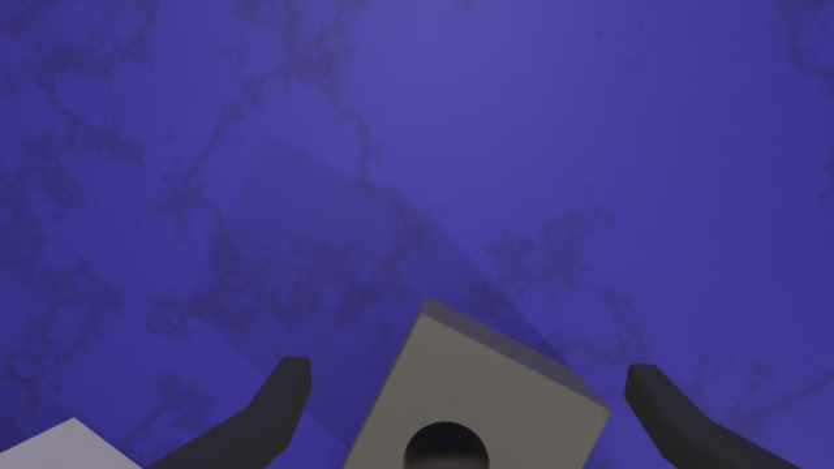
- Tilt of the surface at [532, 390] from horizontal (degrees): 0
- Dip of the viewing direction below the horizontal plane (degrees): 87
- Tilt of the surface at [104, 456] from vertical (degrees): 0
